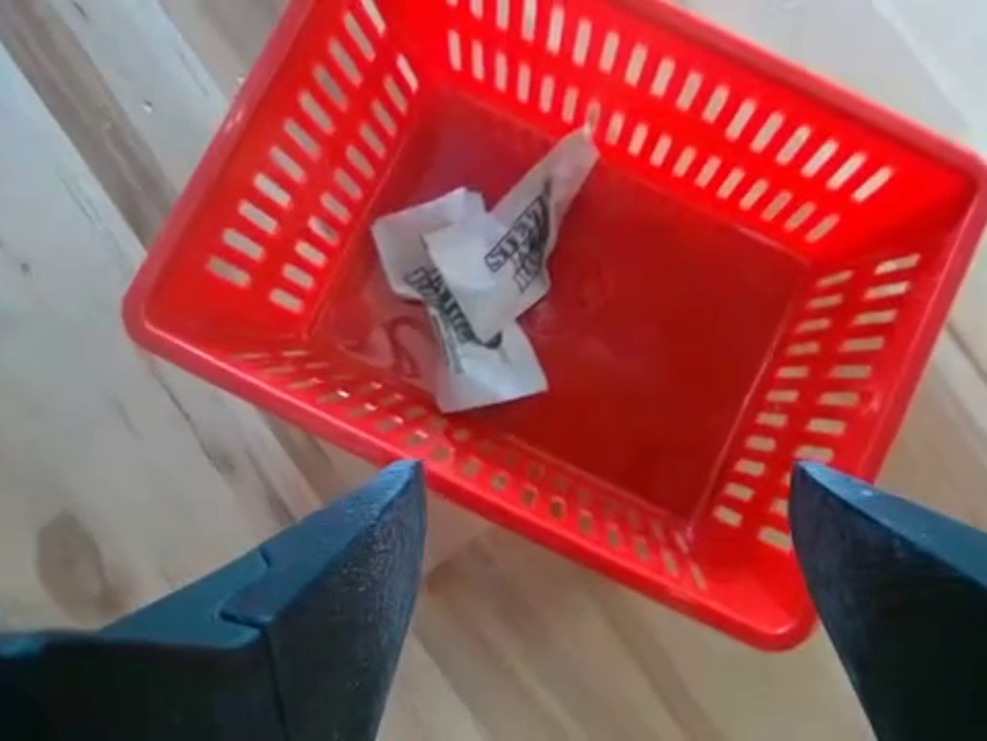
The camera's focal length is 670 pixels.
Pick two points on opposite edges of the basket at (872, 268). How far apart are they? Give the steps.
Real size ≈ 15.3 cm
Edges: (242, 95), (901, 417)
Size in pixels = sqrt((901 - 242)^2 + (417 - 95)^2) = 733 px
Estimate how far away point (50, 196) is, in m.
0.192
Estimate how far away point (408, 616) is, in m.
0.096
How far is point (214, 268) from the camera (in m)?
0.150
